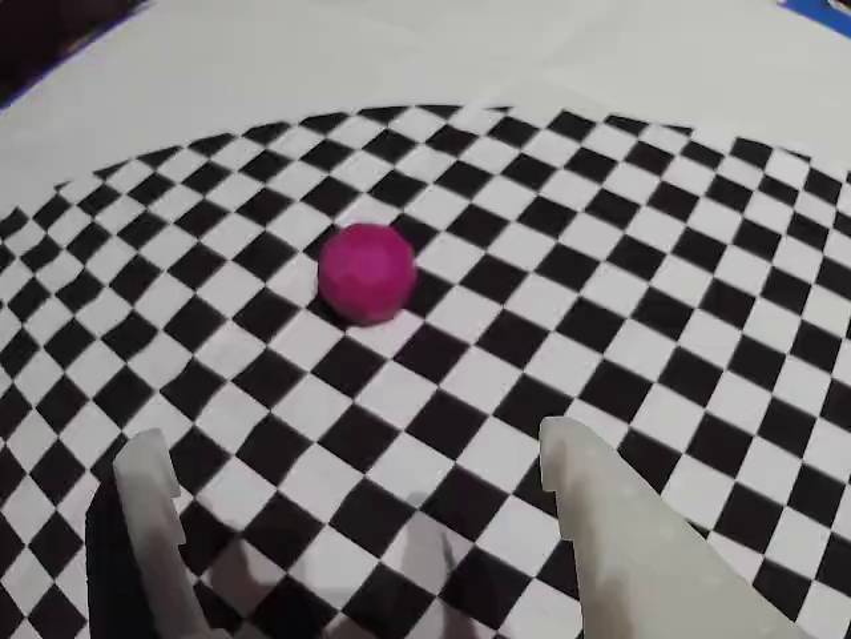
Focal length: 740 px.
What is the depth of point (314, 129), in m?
0.329
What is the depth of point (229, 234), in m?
0.284
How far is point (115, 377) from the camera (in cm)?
24.0
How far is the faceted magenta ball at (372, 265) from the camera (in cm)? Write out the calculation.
True size ~ 3.3 cm
Endpoints: (332, 306), (401, 237)
Size in pixels = sqrt((401 - 332)**2 + (306 - 237)**2) = 98 px
Depth = focal length * true size / size in pixels = 740 * 3.3 / 98 = 24.9 cm
